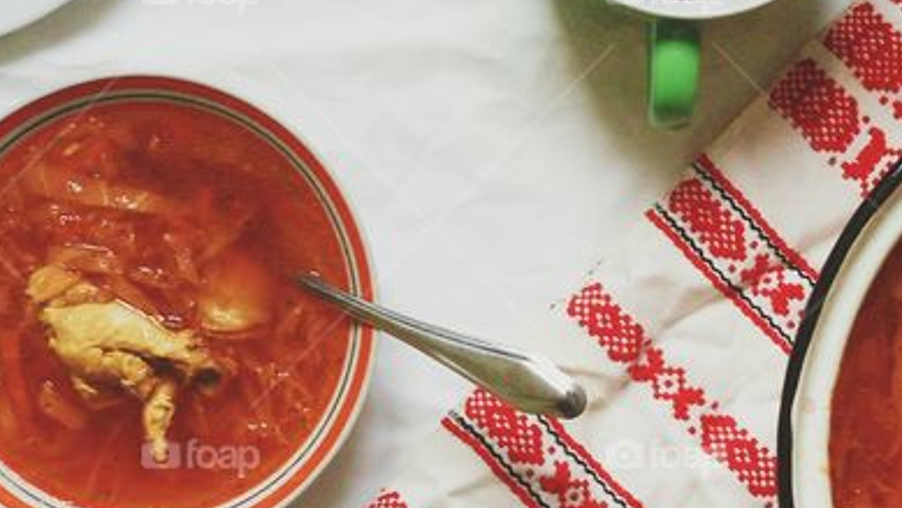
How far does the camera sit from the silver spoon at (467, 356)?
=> about 28.4 in
